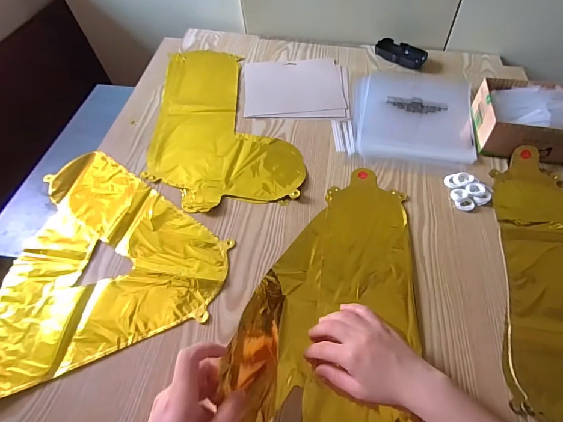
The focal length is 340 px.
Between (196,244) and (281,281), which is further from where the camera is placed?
(196,244)

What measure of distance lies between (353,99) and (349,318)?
0.453 metres

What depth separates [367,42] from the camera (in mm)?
765

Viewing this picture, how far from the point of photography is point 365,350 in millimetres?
349

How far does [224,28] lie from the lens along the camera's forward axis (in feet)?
2.764

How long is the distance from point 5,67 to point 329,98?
2.962ft

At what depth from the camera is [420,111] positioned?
0.634 m

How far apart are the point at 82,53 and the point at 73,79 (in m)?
0.085

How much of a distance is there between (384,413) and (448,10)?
2.541 feet

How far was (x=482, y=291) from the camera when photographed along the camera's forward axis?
0.437 m

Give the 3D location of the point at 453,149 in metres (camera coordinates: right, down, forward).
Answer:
(0.309, -0.109, 0.581)

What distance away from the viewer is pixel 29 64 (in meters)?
1.042

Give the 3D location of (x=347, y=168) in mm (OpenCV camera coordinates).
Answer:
(114, -72, 573)

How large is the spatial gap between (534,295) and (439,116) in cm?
35.8

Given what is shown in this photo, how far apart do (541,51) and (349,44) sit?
0.436m

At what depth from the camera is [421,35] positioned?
0.739 meters

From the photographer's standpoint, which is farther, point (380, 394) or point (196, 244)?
point (196, 244)

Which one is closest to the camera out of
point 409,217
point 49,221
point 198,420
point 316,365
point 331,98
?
point 198,420

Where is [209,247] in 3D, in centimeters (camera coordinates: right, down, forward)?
(-10.1, 5.3, 50.2)

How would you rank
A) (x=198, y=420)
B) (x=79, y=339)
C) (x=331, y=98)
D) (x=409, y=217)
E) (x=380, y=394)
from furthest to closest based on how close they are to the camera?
(x=331, y=98), (x=409, y=217), (x=79, y=339), (x=380, y=394), (x=198, y=420)

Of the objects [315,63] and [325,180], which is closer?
[325,180]

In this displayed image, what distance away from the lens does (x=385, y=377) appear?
1.107 feet

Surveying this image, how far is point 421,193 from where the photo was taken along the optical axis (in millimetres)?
533
